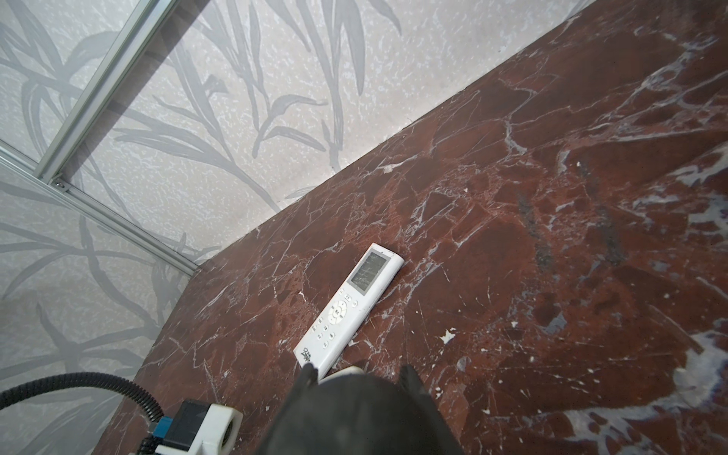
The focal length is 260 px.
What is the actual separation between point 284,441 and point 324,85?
544mm

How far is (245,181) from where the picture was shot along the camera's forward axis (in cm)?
64.4

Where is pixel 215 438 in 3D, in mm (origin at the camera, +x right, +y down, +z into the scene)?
(-109, 153, 200)

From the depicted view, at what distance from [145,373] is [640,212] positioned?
81.2cm

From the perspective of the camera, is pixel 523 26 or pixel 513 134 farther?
pixel 523 26

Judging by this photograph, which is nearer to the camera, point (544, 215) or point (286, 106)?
point (544, 215)

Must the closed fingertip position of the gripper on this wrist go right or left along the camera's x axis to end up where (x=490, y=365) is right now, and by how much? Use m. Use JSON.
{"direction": "right", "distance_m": 0.101}

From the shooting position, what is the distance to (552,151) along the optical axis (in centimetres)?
26.7

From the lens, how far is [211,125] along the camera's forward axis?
0.56m

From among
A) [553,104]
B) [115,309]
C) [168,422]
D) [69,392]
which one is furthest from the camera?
[115,309]

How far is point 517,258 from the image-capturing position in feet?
0.73

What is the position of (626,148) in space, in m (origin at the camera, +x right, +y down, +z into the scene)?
(0.238, -0.066, 0.223)

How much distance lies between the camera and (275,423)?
0.07 meters

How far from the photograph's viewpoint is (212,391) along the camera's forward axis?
1.218ft

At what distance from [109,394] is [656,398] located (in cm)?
89.6

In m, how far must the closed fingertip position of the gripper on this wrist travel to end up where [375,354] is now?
0.17

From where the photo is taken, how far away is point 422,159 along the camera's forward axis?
1.322ft

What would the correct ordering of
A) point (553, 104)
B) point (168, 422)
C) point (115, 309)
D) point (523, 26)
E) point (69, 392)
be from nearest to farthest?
1. point (168, 422)
2. point (553, 104)
3. point (523, 26)
4. point (69, 392)
5. point (115, 309)

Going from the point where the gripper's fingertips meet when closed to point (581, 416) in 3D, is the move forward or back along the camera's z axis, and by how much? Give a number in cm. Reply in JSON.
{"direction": "forward", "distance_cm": 5.3}

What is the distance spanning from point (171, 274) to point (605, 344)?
38.19 inches

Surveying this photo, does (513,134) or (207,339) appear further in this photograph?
(207,339)

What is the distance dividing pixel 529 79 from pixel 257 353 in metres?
0.53

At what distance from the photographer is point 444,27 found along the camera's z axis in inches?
17.36

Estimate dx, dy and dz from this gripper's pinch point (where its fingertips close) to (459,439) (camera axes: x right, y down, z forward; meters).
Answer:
(0.073, 0.083, 0.080)

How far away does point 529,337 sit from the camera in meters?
0.18

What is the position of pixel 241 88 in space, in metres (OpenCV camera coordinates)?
(-0.226, -0.263, 0.513)

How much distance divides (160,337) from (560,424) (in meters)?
0.77
